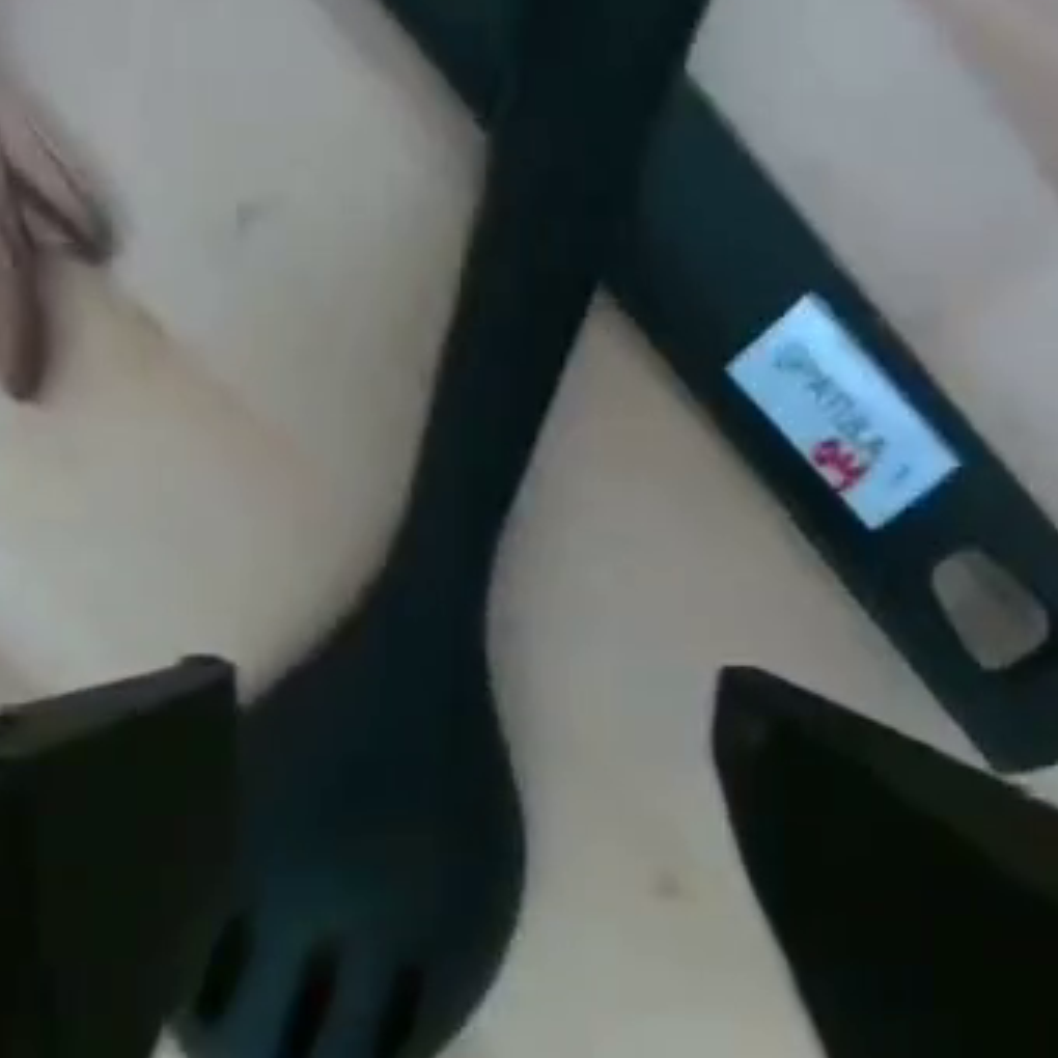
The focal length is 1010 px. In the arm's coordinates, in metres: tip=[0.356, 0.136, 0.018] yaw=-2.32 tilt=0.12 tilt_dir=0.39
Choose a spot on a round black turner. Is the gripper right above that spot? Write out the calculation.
Round black turner: at (362, 944)
Going straight down, the gripper lands at: (493, 615)
Gap right in the image ≈ -0.017 m
Gap up in the image ≈ -0.047 m
Image right, in the arm's axes = (cos(yaw), sin(yaw)) = (cos(-2.32), sin(-2.32)) = (-0.681, -0.732)
Image up, in the arm's axes = (-sin(yaw), cos(yaw)) = (0.732, -0.681)
Move = gap right × image right + gap up × image up = -0.017 × (-0.681, -0.732) + (-0.047) × (0.732, -0.681) = (-0.023, 0.044) m
Goal = tip + move = (0.356, 0.136) + (-0.023, 0.044) = (0.333, 0.180) m
Distance to move = √((-0.023)² + 0.044²) = 0.050 m
Lined up (within 0.02 m)? 0.050 ≥ 0.02, so no
